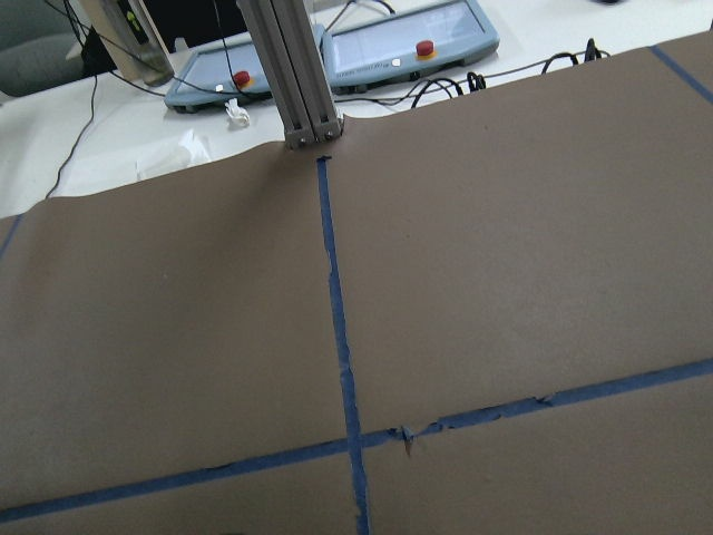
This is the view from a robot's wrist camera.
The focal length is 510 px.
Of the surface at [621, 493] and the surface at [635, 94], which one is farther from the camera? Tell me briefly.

The surface at [635, 94], by depth.

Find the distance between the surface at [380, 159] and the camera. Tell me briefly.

0.522 m or so.

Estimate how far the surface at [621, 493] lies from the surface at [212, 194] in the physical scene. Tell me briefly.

Around 0.447 m, point to point.

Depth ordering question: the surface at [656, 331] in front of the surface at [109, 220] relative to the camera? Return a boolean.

true

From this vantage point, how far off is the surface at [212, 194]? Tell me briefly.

It's about 0.547 m away.

